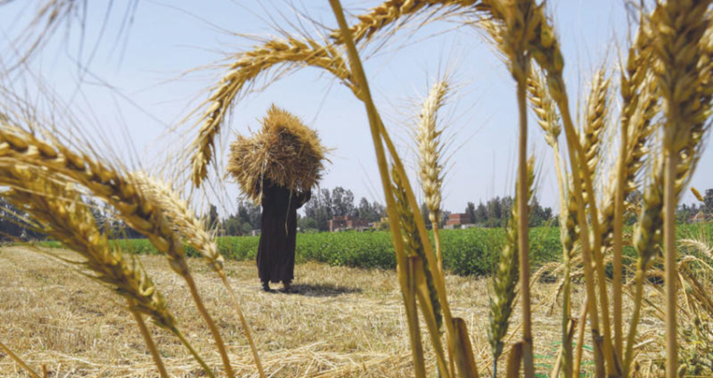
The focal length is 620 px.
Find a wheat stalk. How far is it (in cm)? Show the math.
Pixel: (628, 162)
Edge pixels: (620, 362), (642, 17)
Apparent span = sqrt((642 - 620)**2 + (362 - 17)**2) = 346 px
Physical span ~ 25.0 cm
Distance from the camera = focal length * physical span / apparent span = 620 * 25.0 / 346 = 44.8 cm
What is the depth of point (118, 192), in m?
0.465
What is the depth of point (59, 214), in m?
0.505
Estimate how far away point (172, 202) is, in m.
0.616
